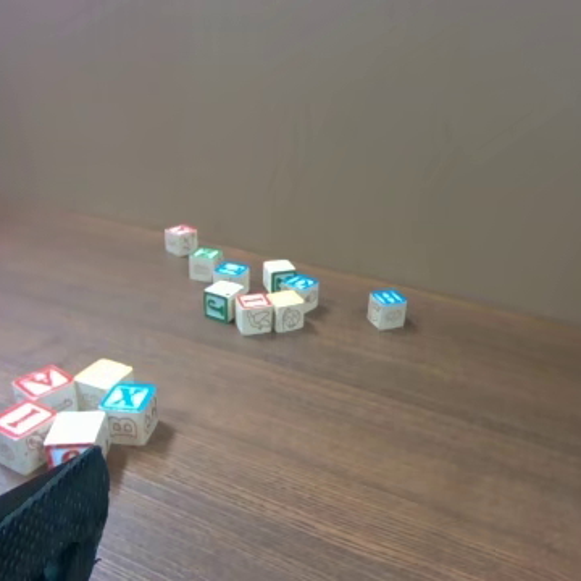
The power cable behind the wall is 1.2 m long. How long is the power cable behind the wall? 1.2 m
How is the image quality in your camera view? The image is a little soft and hazy, with fairly even lighting.
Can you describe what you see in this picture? Wooden alphabet blocks with red, blue, green and yellow details are scattered in groups on a brown wood-grain surface in front of a plain grey-brown wall, with part of a dark textured gripper at the lower left.
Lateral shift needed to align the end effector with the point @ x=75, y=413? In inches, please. 7.3 inches to the left.
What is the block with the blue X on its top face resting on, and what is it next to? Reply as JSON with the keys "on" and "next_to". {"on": "brown wood-grain surface", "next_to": "other letter blocks"}
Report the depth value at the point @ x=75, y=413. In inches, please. ~13.1 inches.
